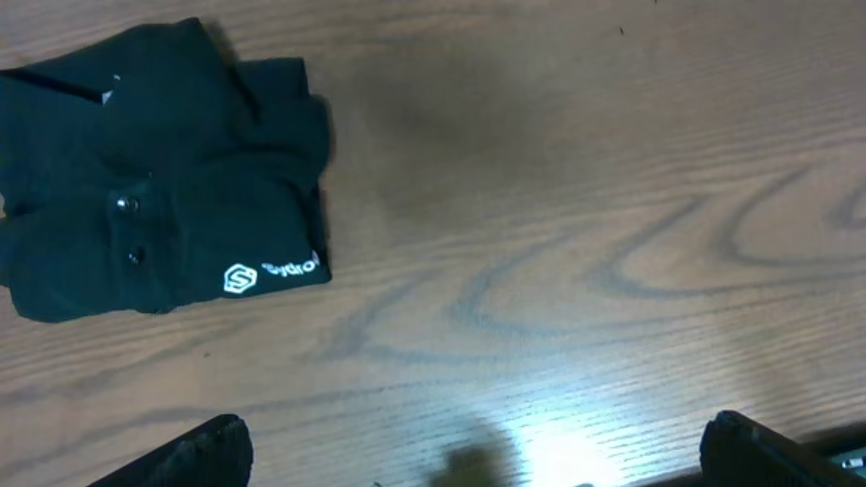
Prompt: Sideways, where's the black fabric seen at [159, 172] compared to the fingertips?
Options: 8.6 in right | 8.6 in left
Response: 8.6 in left

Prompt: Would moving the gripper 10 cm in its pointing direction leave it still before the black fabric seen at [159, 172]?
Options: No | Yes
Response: Yes

